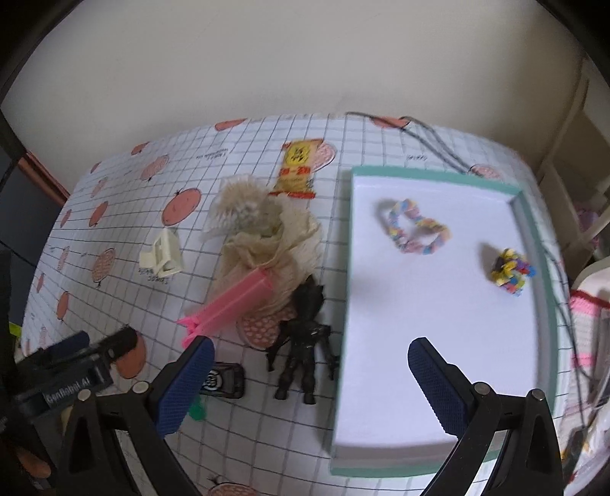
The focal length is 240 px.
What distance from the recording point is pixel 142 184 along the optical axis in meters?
0.350

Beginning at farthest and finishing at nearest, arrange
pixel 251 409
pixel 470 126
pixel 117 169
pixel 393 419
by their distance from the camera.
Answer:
pixel 117 169
pixel 470 126
pixel 251 409
pixel 393 419

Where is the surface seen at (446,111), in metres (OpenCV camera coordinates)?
(0.250, -0.283, 0.299)

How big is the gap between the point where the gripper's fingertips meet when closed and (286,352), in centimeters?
8.1

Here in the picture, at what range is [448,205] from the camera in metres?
0.229

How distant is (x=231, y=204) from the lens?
24.3cm

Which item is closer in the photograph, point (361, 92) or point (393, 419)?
point (393, 419)

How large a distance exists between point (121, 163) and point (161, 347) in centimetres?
53.2

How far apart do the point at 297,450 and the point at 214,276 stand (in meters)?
0.193

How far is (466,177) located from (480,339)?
0.585 feet

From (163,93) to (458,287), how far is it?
2.120 feet

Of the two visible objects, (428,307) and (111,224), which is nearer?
(428,307)

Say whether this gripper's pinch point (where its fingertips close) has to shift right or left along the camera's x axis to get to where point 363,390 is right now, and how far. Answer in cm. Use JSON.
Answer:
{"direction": "right", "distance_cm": 4.5}

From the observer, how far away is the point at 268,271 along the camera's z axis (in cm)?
19.8

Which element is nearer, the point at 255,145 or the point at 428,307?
the point at 428,307

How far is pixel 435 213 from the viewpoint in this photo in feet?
0.745

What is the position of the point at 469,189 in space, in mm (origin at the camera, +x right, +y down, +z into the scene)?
(195, -94, 223)

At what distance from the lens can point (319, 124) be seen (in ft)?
1.069

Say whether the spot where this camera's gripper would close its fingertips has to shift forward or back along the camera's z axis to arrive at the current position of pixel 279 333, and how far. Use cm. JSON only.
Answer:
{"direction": "forward", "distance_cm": 5.9}

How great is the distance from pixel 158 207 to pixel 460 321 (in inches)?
16.76

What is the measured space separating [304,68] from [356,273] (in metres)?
0.364

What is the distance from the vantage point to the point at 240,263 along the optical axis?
0.220 m

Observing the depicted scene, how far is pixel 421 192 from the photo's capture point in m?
0.241

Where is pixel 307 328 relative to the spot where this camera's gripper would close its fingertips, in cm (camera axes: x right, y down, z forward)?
(-0.1, 1.1, 5.0)

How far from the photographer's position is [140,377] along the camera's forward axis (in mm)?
202

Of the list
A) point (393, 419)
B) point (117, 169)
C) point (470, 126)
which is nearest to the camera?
point (393, 419)

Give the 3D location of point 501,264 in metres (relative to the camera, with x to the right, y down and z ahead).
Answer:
(0.186, -0.003, 0.169)
